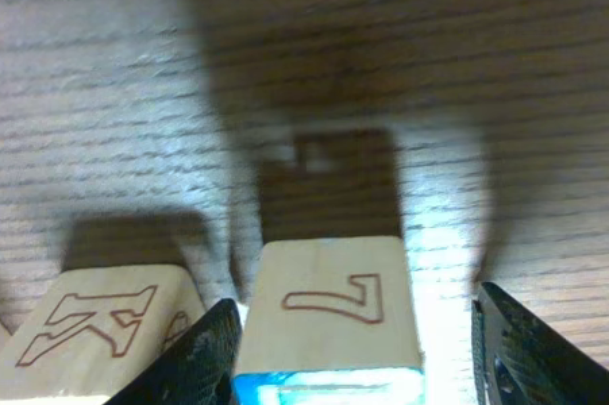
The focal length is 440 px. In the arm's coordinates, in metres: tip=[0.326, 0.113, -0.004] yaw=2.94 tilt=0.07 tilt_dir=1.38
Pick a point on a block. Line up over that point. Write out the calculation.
Block: at (330, 357)
Spot straight below the gripper: (345, 299)
Error right in the picture ≈ -0.001 m
Error up in the picture ≈ 0.017 m, after correcting for the viewing angle (in raw pixels, the point is below the landing spot)
Picture right, in the arm's axes = (cos(yaw), sin(yaw)) = (cos(2.94), sin(2.94)) = (-0.980, 0.200)
Picture up, in the arm's axes = (-sin(yaw), cos(yaw)) = (-0.200, -0.980)
Move = error right × picture right + error up × picture up = -0.001 × (-0.980, 0.200) + 0.017 × (-0.200, -0.980) = (-0.002, -0.017) m
Target = tip + move = (0.326, 0.113) + (-0.002, -0.017) = (0.324, 0.096) m
Length of the move = √((-0.002)² + (-0.017)²) = 0.017 m
Lined up before the move (within 0.02 m)? 0.017 < 0.02, so yes
